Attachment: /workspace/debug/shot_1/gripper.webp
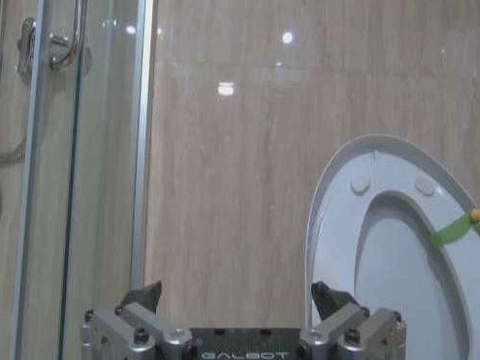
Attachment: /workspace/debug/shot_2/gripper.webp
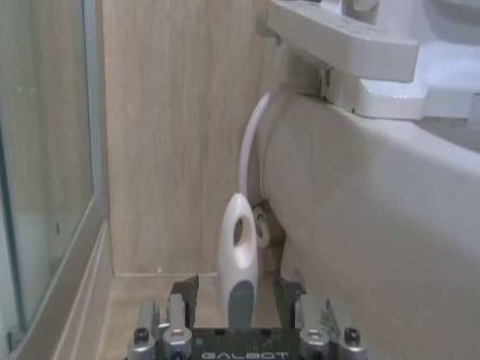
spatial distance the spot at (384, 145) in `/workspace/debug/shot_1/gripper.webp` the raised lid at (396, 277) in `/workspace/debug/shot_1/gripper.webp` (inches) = 9
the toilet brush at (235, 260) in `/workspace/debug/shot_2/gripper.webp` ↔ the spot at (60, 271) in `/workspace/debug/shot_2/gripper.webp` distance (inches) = 19
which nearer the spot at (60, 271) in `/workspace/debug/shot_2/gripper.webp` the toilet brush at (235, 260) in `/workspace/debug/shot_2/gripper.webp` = toilet brush at (235, 260) in `/workspace/debug/shot_2/gripper.webp`
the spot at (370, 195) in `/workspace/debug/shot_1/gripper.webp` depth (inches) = 26
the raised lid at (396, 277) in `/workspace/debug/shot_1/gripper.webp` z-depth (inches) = 26
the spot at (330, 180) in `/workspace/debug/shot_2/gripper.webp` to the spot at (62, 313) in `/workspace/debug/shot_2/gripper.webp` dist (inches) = 18
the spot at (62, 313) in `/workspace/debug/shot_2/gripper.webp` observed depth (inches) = 20
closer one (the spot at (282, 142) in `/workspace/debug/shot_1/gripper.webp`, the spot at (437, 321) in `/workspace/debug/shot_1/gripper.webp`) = spot at (437, 321) in `/workspace/debug/shot_1/gripper.webp`
